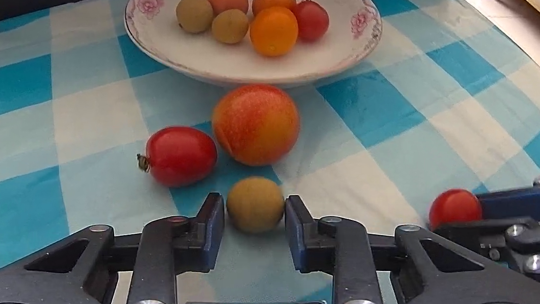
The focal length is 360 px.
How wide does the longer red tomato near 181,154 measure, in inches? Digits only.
1.4

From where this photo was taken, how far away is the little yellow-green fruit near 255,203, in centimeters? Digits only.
15.1

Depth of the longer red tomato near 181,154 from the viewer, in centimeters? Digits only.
16.7

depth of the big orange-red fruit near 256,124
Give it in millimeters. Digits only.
167

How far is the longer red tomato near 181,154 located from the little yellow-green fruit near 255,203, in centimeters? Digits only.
4.4

